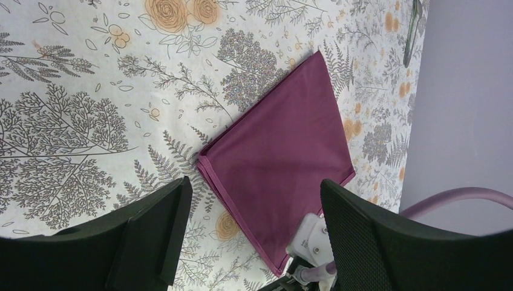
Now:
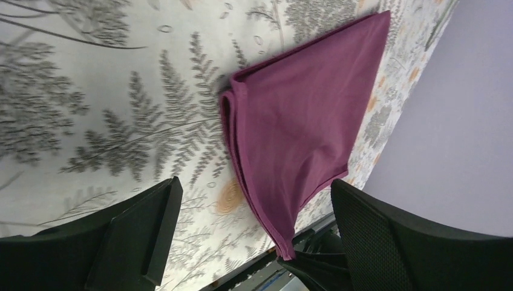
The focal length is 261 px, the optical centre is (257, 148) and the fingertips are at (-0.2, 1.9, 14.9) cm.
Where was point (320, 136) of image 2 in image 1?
[296, 160]
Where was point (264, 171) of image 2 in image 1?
[252, 201]
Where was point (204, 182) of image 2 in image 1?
[199, 216]
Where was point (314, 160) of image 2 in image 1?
[303, 178]
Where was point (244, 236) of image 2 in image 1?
[254, 258]
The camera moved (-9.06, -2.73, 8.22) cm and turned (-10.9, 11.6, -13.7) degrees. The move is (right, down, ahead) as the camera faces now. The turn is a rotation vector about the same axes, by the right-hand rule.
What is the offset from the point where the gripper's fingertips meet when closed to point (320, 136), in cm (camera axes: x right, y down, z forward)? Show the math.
Match in image 1: (296, 160)
Lens distortion: small
Without the rotation = (296, 160) rotated by (10.9, -11.6, 13.7) degrees = (245, 113)
Disparity in x = 245 - 320 = -75 px
Pixels from centre = 245 - 257 = -12 px
Depth = (focal length × move right - pixels from centre × move ahead) / disparity = (261 × (-9.06) - (-12) × 8.22) / (-75) = (-2364.66 - (-98.64)) / (-75) = -2266.02 / (-75) = 30.2 cm
Right of the camera = (x - centre x) × depth / focal length = (320 - 257) × 30.2 / 261 = 7.3 cm
Down from the camera = (y - centre y) × depth / focal length = (136 - 148) × 30.2 / 261 = -1.4 cm
From the fingertips = (right, down, depth) - fingertips = (7.3, -1.4, 30.2) - (-0.2, 1.9, 14.9) = (7.5, -3.3, 15.3) cm
Between the fingers? no
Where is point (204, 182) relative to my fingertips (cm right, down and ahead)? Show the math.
Match in image 1: (199, 216)
Lens distortion: small
Without the rotation = (199, 216) rotated by (10.9, -11.6, 13.7) degrees = (133, 145)
Disparity in x = 133 - 204 = -71 px
Pixels from centre = 133 - 257 = -124 px
Depth = (focal length × move right - pixels from centre × move ahead) / disparity = (261 × (-9.06) - (-124) × 8.22) / (-71) = (-2364.66 - (-1019.28)) / (-71) = -1345.38 / (-71) = 18.9 cm
Right of the camera = (x - centre x) × depth / focal length = (204 - 257) × 18.9 / 261 = -3.8 cm
Down from the camera = (y - centre y) × depth / focal length = (182 - 148) × 18.9 / 261 = 2.5 cm
From the fingertips = (right, down, depth) - fingertips = (-3.8, 2.5, 18.9) - (-0.2, 1.9, 14.9) = (-3.6, 0.6, 4.0) cm
Between the fingers? no
